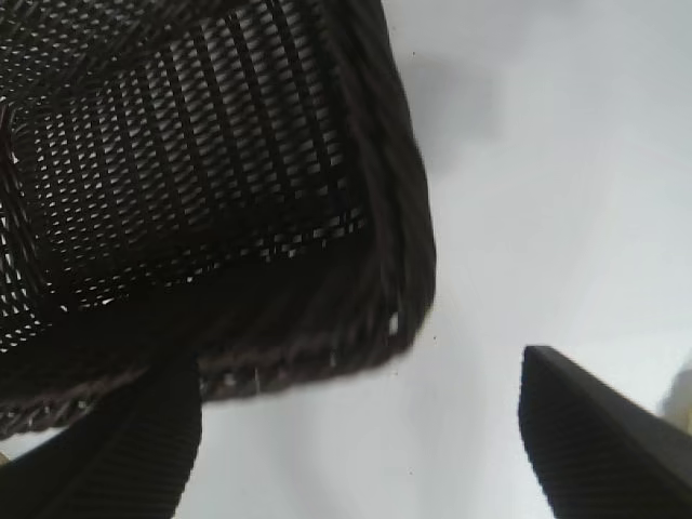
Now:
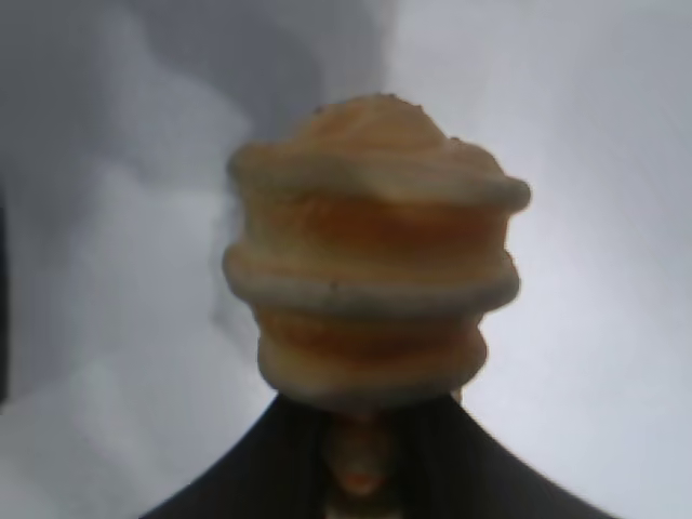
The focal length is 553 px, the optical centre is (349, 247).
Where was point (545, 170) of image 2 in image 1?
out of view
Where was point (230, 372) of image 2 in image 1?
[484, 420]
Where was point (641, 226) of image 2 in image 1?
out of view
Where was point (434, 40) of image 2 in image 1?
out of view
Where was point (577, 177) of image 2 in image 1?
out of view
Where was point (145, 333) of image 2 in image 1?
[414, 363]
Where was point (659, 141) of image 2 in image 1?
out of view
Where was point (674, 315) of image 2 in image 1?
out of view
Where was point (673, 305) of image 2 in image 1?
out of view
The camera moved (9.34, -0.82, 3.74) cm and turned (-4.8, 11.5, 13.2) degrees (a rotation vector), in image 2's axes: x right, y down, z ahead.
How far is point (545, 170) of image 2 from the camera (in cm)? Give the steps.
Same point in image 1: out of view, so can't triangulate
Depth by eye ≈ 28.5 cm
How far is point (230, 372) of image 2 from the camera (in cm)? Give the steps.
Same point in image 1: (484, 420)
Lens distortion: small
With the camera's turn undone = (484, 420) rotated by (4.8, -11.5, -13.2) degrees = (398, 345)
Shift in x = 398 - 230 = 168 px
Pixels from centre = 398 - 349 = 49 px
Depth = (focal length * move right - pixels from centre * move ahead) / shift = (553 * 9.34 - 49 * 3.74) / 168 = (5165.02 - 183.26) / 168 = 4981.76 / 168 = 29.7 cm
